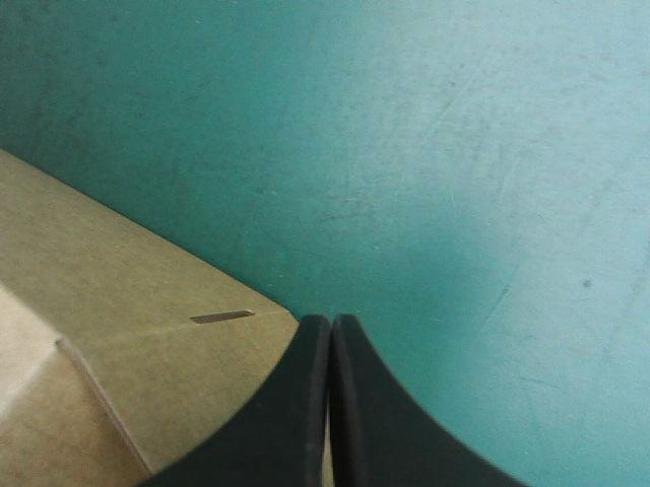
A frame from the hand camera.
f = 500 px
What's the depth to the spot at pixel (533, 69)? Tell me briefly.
24.9cm from the camera.
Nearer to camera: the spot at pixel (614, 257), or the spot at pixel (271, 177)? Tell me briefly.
The spot at pixel (614, 257) sits closer.
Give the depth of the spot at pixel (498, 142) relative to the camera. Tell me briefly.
Around 25.3cm.
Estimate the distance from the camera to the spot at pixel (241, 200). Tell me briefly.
Depth: 28.4cm.
